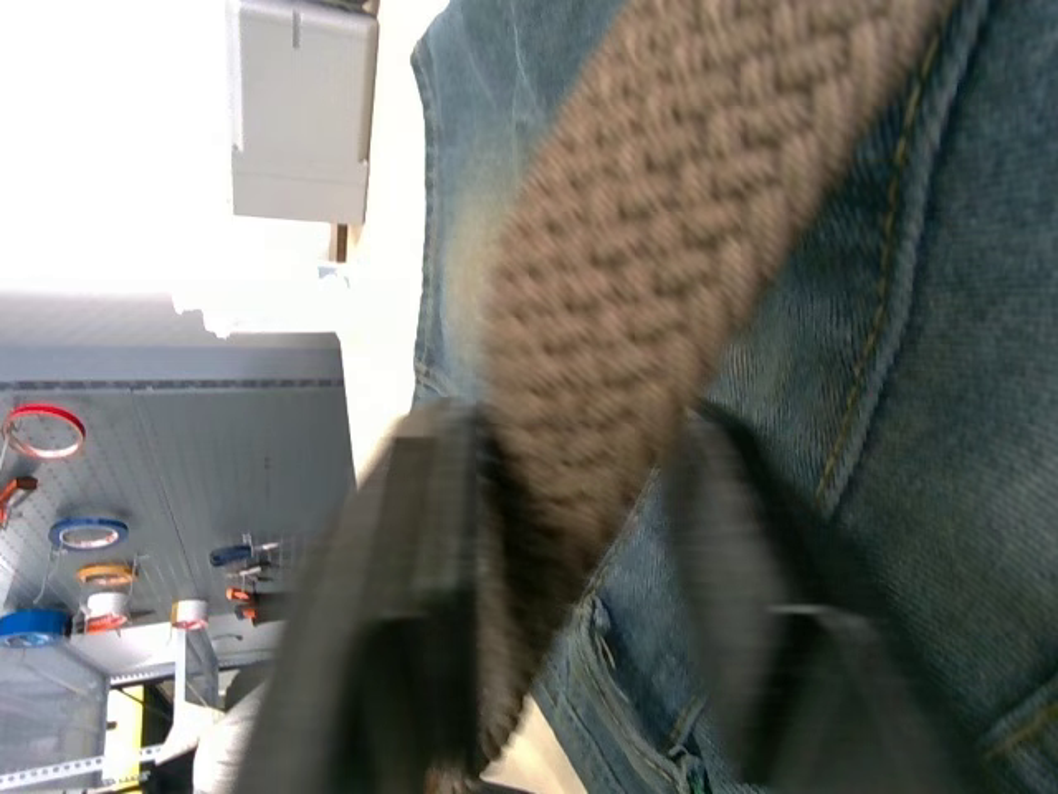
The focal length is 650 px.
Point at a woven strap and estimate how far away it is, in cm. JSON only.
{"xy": [714, 116], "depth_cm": 6.8}
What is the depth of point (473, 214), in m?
0.314
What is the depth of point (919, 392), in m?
0.094
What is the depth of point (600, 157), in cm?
7.3
